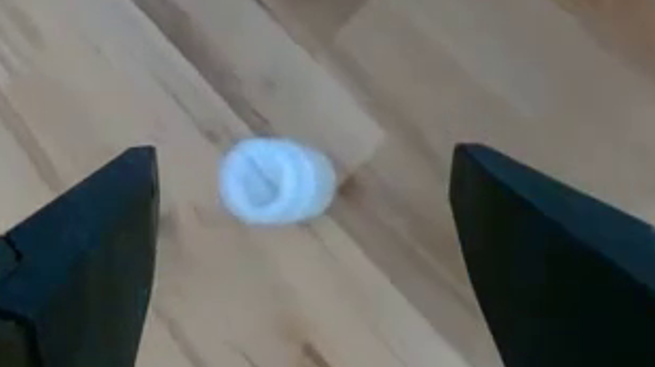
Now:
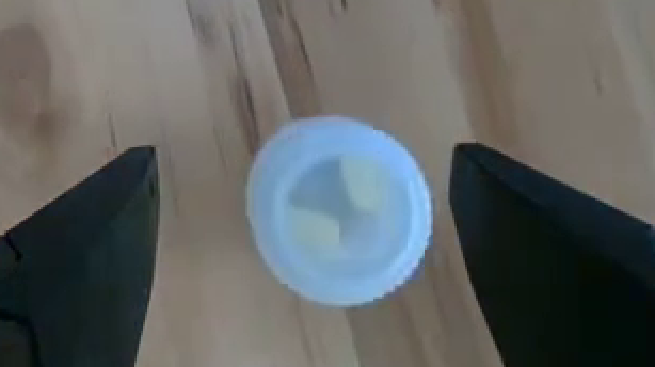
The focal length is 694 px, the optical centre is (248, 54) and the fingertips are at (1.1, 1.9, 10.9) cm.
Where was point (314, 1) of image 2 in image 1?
[257, 93]
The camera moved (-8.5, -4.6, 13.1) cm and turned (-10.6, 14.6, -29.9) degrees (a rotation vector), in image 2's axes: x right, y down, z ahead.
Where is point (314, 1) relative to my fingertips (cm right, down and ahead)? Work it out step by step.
In image 1: (257, 93)
Lens distortion: small
Corrected for the turn = (257, 93) rotated by (10.6, -14.6, 29.9) degrees = (96, -79)
Parallax in x = 96 − 314 = -218 px
Pixels from centre = 96 − 248 = -152 px
Depth = (focal length × move right − pixels from centre × move ahead) / parallax = (694 × (-8.5) − (-152) × 13.1) / (-218) = (-5899 − (-1991.2)) / (-218) = -3907.8 / (-218) = 17.9 cm
Right of the camera = (x − centre x) × depth / focal length = (314 − 248) × 17.9 / 694 = 1.7 cm
Down from the camera = (y − centre y) × depth / focal length = (1 − 54) × 17.9 / 694 = -1.4 cm
Offset = (right, down, depth) − fingertips = (1.7, -1.4, 17.9) − (1.1, 1.9, 10.9) = (0.6, -3.3, 7.0) cm
Would the fingertips close on that exact spot? no
